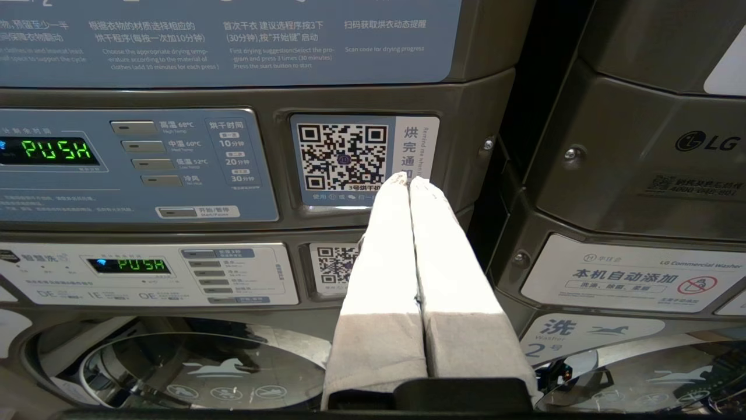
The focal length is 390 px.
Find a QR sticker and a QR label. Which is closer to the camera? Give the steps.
QR sticker: at (342, 147), depth: about 26.6 cm
QR label: at (333, 255), depth: about 35.6 cm
Depths: 26.6 < 35.6
Answer: QR sticker
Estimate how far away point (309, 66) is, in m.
0.218
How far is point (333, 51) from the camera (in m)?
0.213
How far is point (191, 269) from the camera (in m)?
0.357
